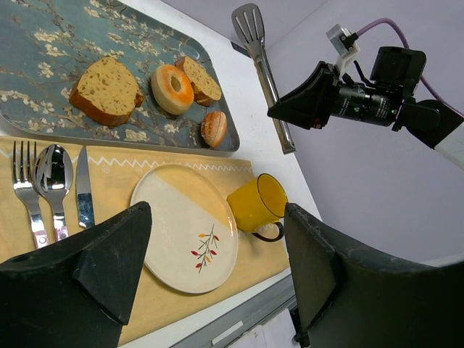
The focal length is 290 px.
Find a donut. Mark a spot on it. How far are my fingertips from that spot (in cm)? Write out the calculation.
Where the fingertips would meet: at (216, 208), depth: about 14.9 cm
Donut: at (171, 87), depth: about 50.0 cm
Ahead = object depth - fingertip depth = 50.0 - 14.9 = 35.1 cm
Right of the fingertips: about -9.1 cm
Down from the fingertips: about -17.4 cm
Distance = sqrt(ahead^2 + right^2 + down^2) = sqrt(35.1^2 + (-9.1)^2 + (-17.4)^2) = 40.2 cm
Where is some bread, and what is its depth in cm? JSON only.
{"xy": [106, 93], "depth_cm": 41.1}
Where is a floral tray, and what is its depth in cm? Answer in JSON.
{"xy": [52, 39], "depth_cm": 40.9}
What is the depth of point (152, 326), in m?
0.346
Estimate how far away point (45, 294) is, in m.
0.063
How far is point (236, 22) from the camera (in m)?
0.417
